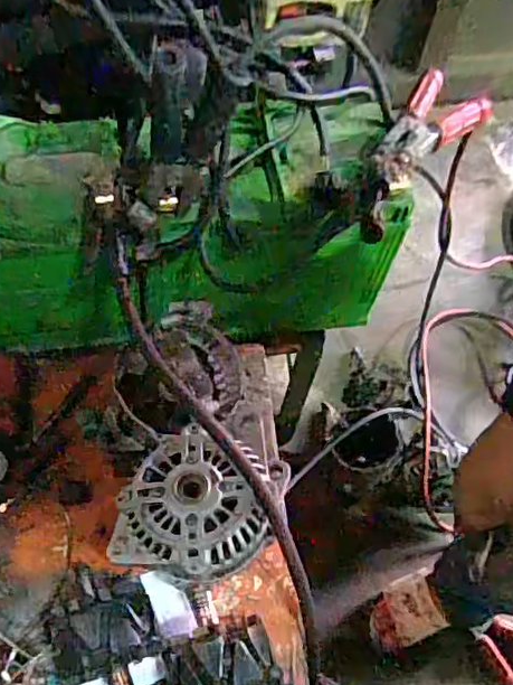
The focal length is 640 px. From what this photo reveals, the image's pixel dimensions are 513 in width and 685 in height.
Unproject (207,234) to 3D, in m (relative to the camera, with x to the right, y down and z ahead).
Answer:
(-0.055, -0.102, 0.710)

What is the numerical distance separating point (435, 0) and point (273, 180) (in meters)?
0.839

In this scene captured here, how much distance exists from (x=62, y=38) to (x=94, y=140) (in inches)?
3.92

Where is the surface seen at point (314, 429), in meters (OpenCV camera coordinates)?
(0.111, 0.181, 1.264)

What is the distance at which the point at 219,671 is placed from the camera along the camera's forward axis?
0.500m

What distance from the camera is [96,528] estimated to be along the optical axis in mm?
661

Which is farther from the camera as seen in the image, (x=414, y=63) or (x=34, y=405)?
(x=414, y=63)

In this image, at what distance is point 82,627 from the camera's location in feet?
1.713

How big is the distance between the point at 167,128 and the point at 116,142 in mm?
161

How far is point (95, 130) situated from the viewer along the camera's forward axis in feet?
2.572

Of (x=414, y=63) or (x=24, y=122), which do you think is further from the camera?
(x=414, y=63)

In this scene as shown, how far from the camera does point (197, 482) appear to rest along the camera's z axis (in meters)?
0.555

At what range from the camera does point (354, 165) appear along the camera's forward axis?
2.532ft

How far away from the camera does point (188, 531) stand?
1.751 feet

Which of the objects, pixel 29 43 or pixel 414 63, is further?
pixel 414 63

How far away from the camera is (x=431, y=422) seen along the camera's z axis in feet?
3.930

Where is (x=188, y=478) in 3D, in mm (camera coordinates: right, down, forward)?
(-62, 124, 557)

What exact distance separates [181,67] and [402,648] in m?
0.925

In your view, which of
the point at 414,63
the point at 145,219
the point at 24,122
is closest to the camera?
the point at 145,219

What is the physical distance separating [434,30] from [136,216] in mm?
1016

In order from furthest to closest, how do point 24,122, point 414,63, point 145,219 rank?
point 414,63
point 24,122
point 145,219

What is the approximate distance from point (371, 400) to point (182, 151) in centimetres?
68.2

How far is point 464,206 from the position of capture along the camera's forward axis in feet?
5.050
